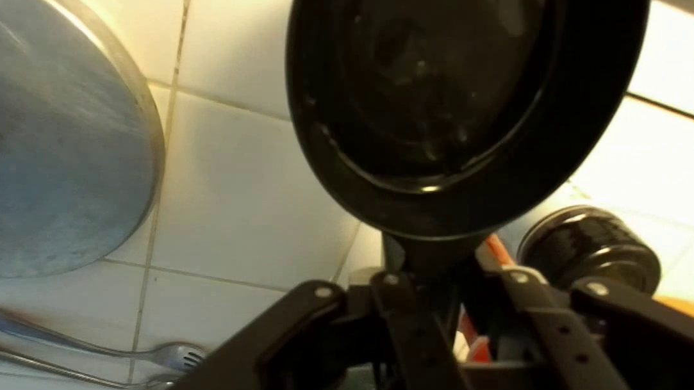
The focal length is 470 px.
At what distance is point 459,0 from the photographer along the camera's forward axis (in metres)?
0.147

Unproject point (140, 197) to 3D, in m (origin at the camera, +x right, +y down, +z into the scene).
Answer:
(-0.099, 0.001, 0.225)

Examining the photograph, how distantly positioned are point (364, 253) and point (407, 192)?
0.136 meters

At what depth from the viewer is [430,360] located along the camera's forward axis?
88 millimetres

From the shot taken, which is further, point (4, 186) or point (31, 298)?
point (31, 298)

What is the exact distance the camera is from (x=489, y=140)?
0.535ft

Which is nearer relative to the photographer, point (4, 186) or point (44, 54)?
point (44, 54)

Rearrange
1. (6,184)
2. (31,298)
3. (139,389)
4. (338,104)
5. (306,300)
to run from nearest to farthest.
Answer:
1. (306,300)
2. (338,104)
3. (6,184)
4. (31,298)
5. (139,389)

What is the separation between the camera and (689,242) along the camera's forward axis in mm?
313

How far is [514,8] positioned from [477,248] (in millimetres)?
76

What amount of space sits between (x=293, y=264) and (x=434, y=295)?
15.3cm

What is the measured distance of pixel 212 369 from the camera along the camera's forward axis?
0.093 meters

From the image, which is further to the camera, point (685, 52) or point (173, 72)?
point (685, 52)

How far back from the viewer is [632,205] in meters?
0.293

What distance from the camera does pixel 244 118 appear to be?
0.772 feet

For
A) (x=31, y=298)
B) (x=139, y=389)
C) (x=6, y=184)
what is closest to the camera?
(x=6, y=184)

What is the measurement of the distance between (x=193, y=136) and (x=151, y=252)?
0.080 meters

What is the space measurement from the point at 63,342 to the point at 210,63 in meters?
0.205

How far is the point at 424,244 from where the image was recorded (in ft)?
0.457

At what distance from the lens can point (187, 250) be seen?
0.273m

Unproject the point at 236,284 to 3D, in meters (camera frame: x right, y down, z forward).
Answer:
(-0.068, 0.056, 0.290)

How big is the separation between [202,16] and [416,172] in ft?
0.399

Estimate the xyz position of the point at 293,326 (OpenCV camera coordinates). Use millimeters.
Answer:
(-12, 30, 106)
